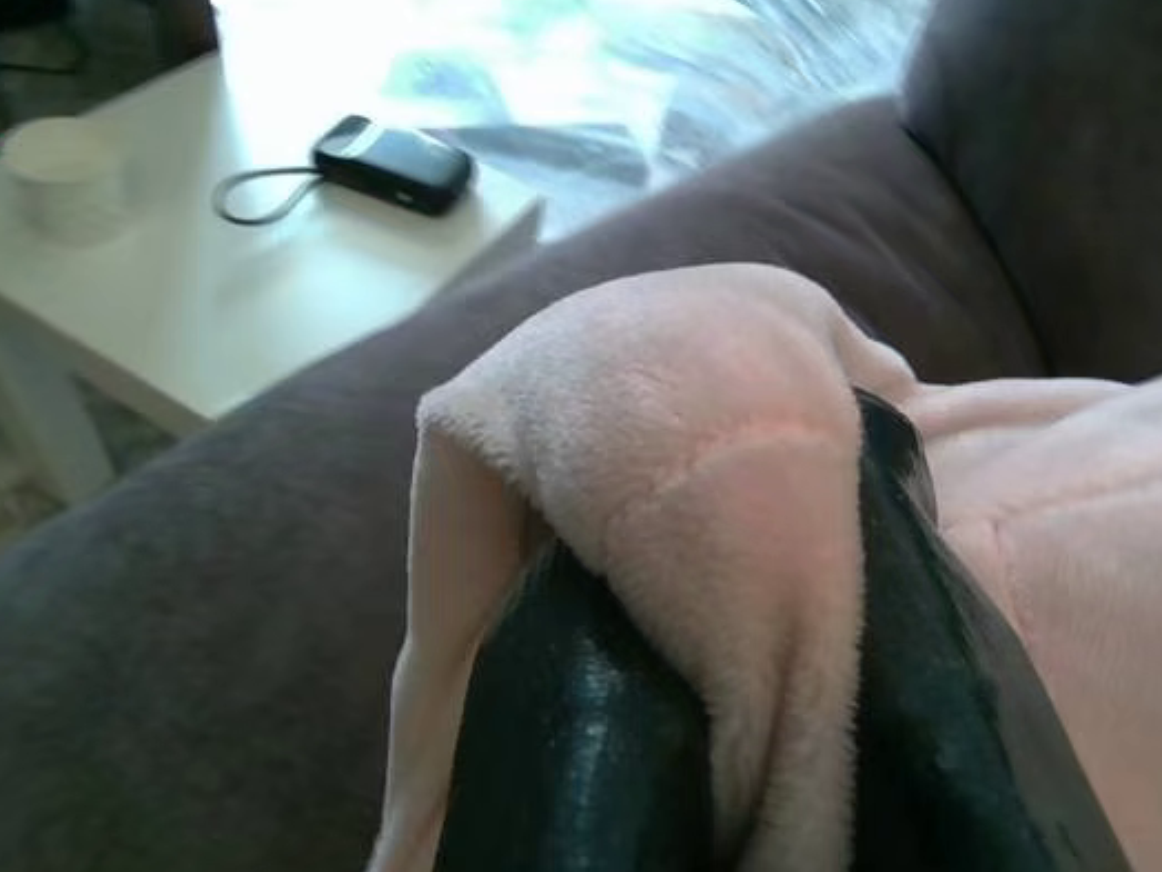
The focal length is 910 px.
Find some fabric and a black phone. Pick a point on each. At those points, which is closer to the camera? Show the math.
Fabric: at (1127, 87), depth ≈ 45.0 cm
Black phone: at (404, 167), depth ≈ 73.0 cm
Depths: 45.0 < 73.0
Closer to the camera: fabric
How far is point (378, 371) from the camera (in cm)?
33.8
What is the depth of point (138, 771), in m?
0.225
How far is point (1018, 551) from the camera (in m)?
0.091
